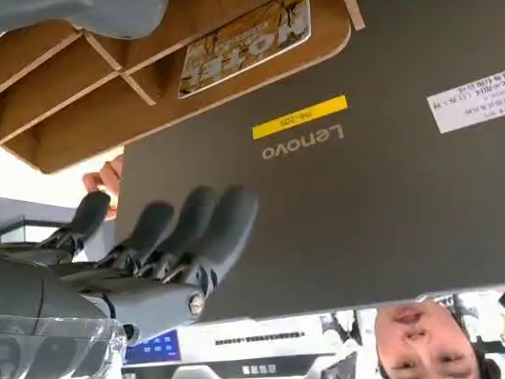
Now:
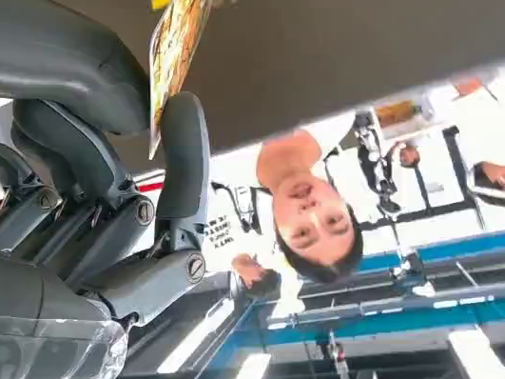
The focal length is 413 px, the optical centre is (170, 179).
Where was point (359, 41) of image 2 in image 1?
[500, 196]
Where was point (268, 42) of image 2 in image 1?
[382, 185]
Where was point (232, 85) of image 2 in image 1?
[338, 229]
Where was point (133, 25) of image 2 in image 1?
[232, 151]
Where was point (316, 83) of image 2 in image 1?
[443, 240]
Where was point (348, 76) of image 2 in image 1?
[486, 238]
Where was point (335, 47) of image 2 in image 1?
[466, 199]
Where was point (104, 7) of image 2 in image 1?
[204, 130]
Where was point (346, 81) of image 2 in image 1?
[484, 243]
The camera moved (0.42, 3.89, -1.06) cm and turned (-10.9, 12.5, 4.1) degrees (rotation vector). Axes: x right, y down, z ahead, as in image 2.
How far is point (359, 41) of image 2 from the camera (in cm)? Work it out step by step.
Same point in image 1: (500, 196)
Lens distortion: small
Corrected for the turn = (500, 196) rotated by (10.9, -12.5, -4.1) degrees = (374, 102)
Parallax in y = 102 - 41 = 61 px
Pixels from centre = 102 - 179 = -77 px
Depth = (focal length * move down - pixels from centre * move ahead) / parallax = (413 * 3.89 - (-77) * (-1.06)) / 61 = (1606.57 - 81.62) / 61 = 1524.95 / 61 = 25.0 cm
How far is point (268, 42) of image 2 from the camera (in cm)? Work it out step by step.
Same point in image 1: (382, 185)
Lens distortion: small
Corrected for the turn = (382, 185) rotated by (10.9, -12.5, -4.1) degrees = (278, 97)
Parallax in y = 97 - 42 = 55 px
Pixels from centre = 97 - 179 = -82 px
Depth = (focal length * move down - pixels from centre * move ahead) / parallax = (413 * 3.89 - (-82) * (-1.06)) / 55 = (1606.57 - 86.92) / 55 = 1519.65 / 55 = 27.6 cm
